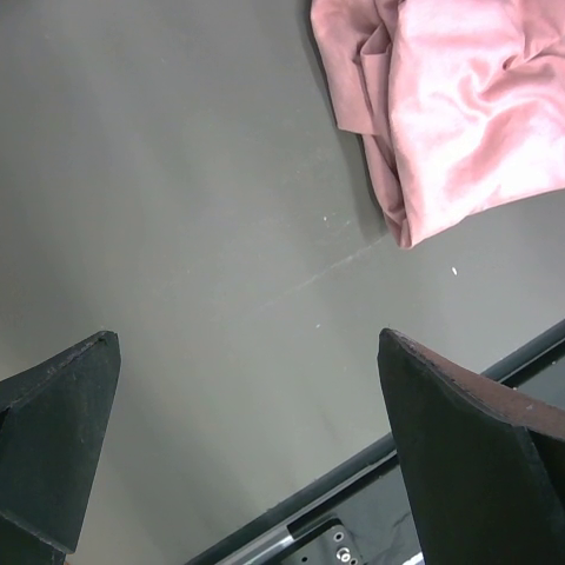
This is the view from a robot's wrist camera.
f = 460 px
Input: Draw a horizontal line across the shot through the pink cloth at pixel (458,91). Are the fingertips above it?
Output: No.
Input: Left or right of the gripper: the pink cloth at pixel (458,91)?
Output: Right.
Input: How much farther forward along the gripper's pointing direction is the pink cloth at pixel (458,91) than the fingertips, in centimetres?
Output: 23.4 cm.
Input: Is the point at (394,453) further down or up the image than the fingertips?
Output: Down.
